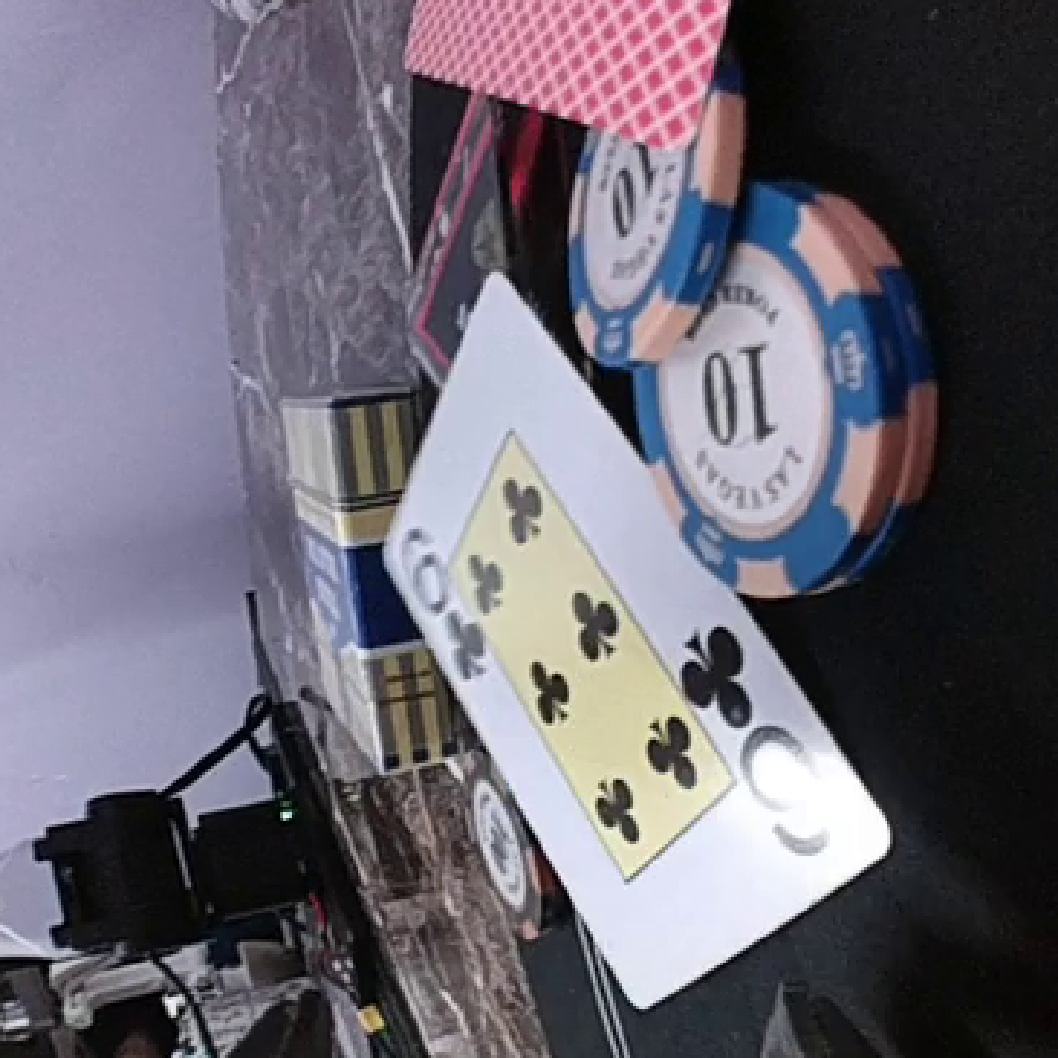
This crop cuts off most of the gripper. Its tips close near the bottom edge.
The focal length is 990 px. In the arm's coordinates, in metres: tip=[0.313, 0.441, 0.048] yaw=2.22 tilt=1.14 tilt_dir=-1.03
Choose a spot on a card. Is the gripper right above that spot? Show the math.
Card: pixel (695, 805)
Spot straight below the gripper: (807, 950)
Offset right in the image ≈ -0.019 m
Offset up in the image ≈ 0.011 m
Image right, in the arm's axes = (cos(yaw), sin(yaw)) = (cos(2.22), sin(2.22)) = (-0.605, 0.797)
Image up, in the arm's axes = (-sin(yaw), cos(yaw)) = (-0.797, -0.605)
Move = offset right × image right + offset up × image up = -0.019 × (-0.605, 0.797) + 0.011 × (-0.797, -0.605) = (0.003, -0.022) m
New position = tip + move = (0.313, 0.441) + (0.003, -0.022) = (0.316, 0.419) m
Length of the move = √(0.003² + (-0.022)²) = 0.022 m
Lined up (within 0.02 m)? 0.022 ≥ 0.02, so no
